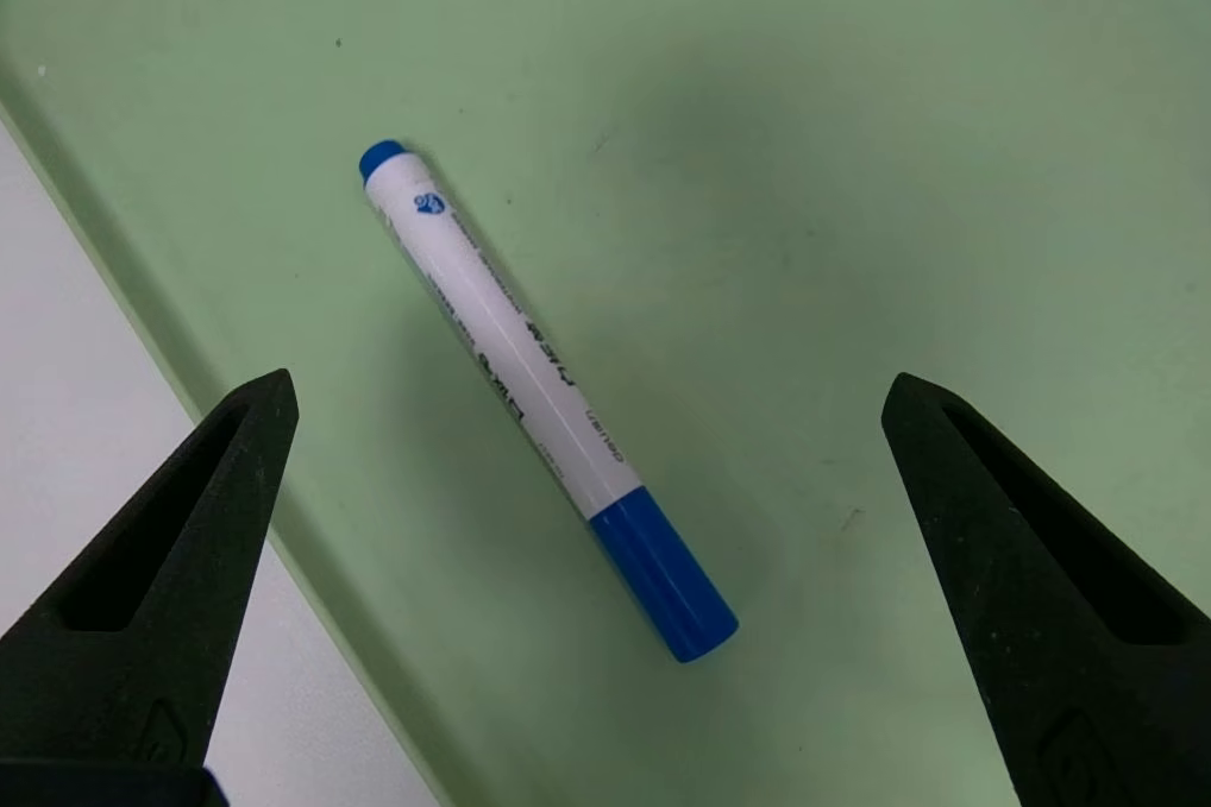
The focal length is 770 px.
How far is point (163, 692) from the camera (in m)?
0.075
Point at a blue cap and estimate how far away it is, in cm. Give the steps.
Position in the image: (664, 574)
Opposite edges: (615, 502), (713, 648)
Apparent size = sqrt((713 - 615)**2 + (648 - 502)**2) = 176 px
Physical size ~ 3.8 cm
Distance = focal length * physical size / apparent size = 770 * 3.8 / 176 = 16.6 cm
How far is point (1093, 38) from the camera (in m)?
0.186
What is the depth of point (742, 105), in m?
0.195
